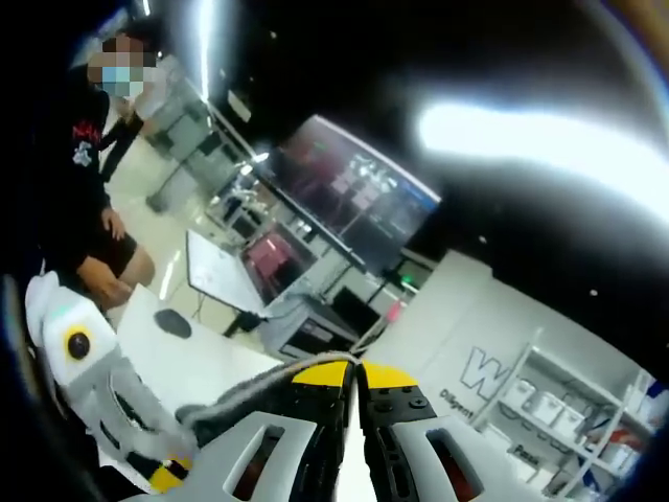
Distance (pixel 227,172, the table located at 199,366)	5.60 meters
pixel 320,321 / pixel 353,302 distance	1.48 meters
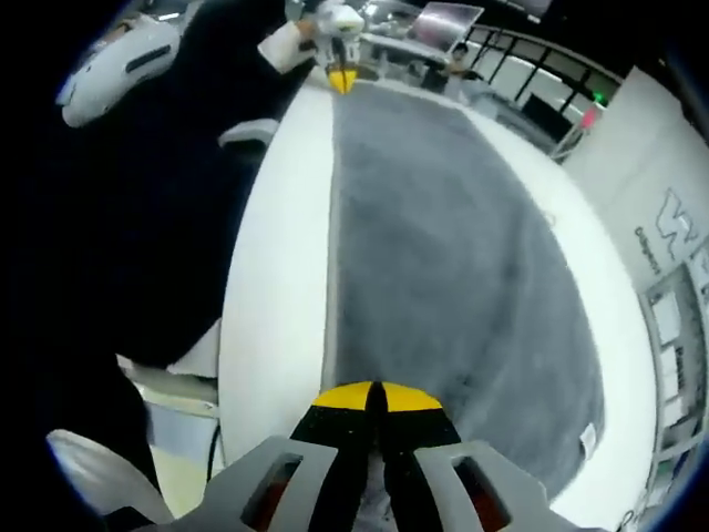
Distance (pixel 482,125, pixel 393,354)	0.65 meters
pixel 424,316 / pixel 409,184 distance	0.13 meters
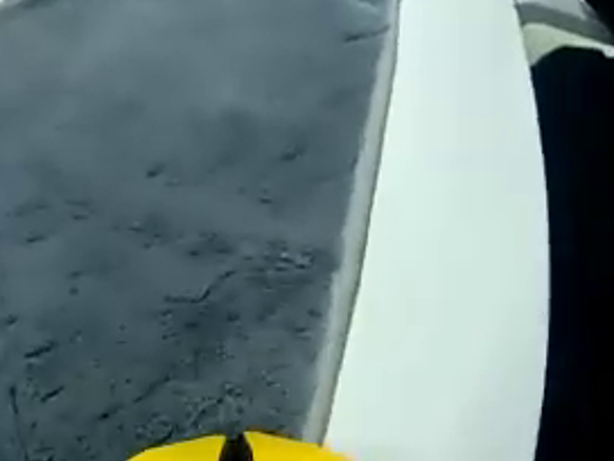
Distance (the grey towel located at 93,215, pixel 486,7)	0.23 meters
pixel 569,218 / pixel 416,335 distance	0.17 meters
